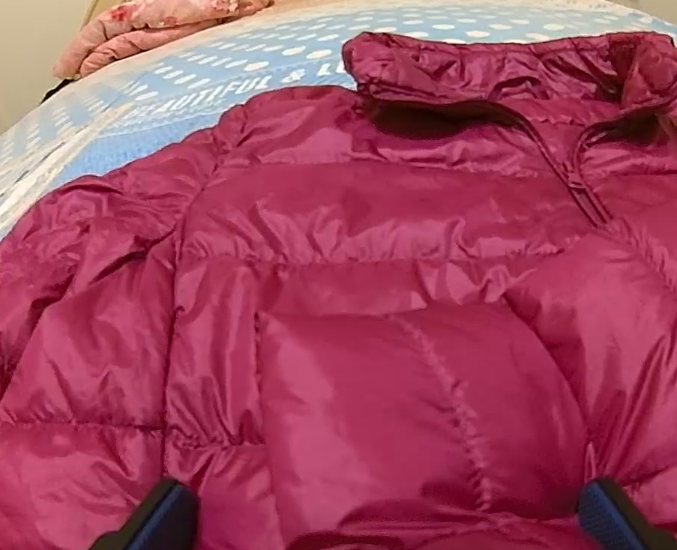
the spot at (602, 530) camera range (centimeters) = 7.4
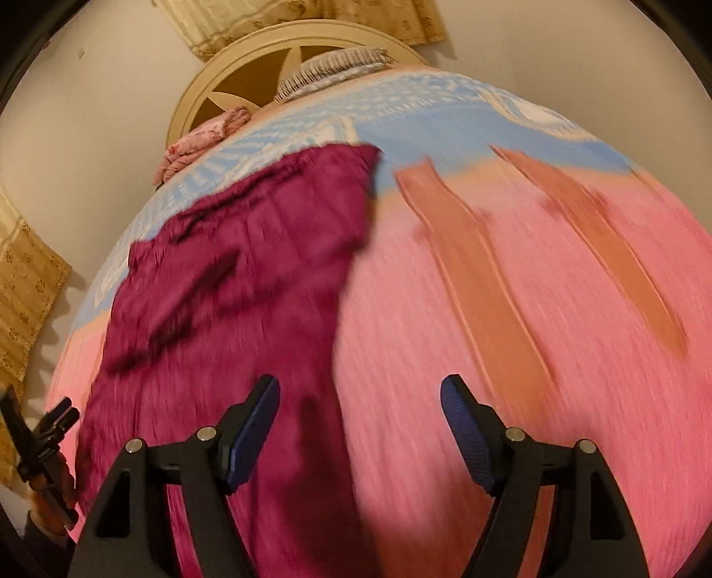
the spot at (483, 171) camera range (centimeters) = 22.9
